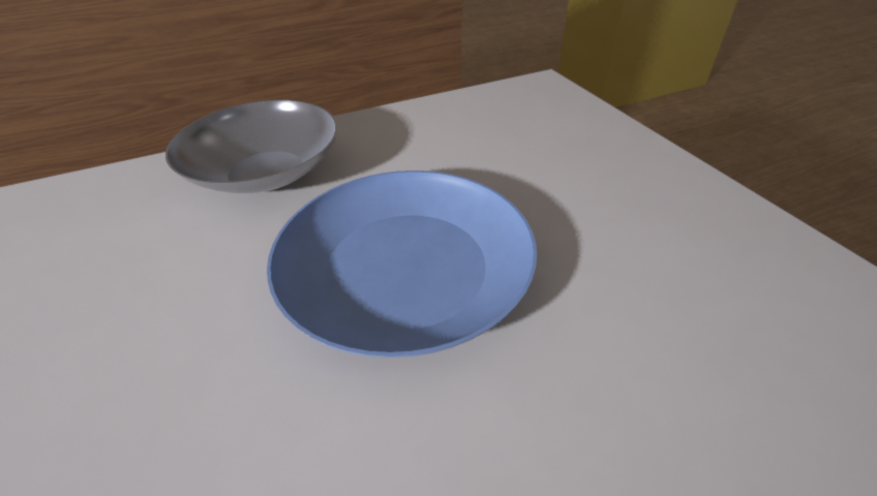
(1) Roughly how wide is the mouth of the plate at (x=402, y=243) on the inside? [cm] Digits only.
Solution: 16.3
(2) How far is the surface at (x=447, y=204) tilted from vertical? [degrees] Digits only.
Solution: 63
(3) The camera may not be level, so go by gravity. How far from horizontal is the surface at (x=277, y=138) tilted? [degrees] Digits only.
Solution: 34
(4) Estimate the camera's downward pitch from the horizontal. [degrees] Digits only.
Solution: 43
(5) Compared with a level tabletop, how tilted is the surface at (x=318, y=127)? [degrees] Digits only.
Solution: 45
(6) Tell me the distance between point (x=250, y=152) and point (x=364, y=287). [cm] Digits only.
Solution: 20.5
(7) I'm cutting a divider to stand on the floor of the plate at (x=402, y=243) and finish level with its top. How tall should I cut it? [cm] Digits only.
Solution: 2.0
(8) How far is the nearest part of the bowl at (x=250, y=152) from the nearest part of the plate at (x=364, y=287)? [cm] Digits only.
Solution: 2.7
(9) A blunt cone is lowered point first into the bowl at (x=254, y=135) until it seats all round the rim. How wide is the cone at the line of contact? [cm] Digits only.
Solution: 13.0
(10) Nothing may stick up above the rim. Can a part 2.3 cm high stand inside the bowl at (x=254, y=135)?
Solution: Yes
